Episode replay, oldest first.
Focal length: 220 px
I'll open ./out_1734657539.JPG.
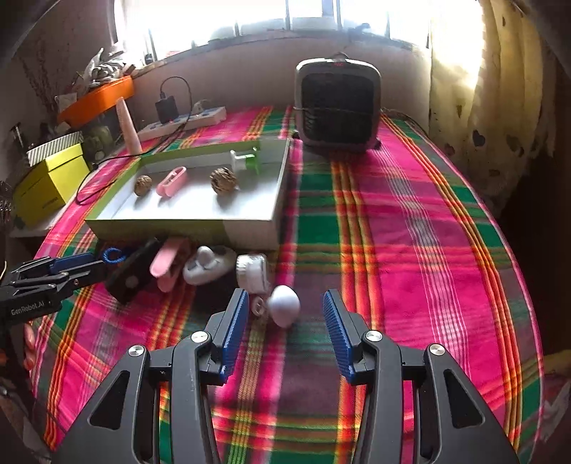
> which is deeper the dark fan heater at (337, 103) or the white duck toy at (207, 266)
dark fan heater
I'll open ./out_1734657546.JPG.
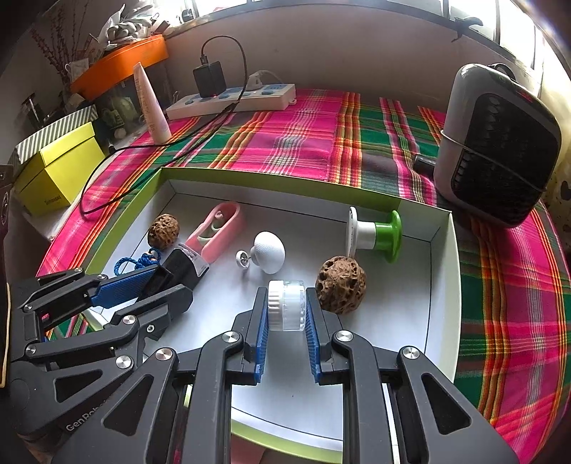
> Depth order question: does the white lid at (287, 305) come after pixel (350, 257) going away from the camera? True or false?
False.
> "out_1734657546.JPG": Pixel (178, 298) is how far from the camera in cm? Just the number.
11.7
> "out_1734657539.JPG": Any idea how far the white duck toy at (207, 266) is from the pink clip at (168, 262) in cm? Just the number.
3.5
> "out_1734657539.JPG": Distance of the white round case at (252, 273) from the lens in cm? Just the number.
14.0
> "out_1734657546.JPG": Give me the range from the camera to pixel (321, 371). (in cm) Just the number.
6.6
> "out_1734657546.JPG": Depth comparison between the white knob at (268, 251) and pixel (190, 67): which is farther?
pixel (190, 67)
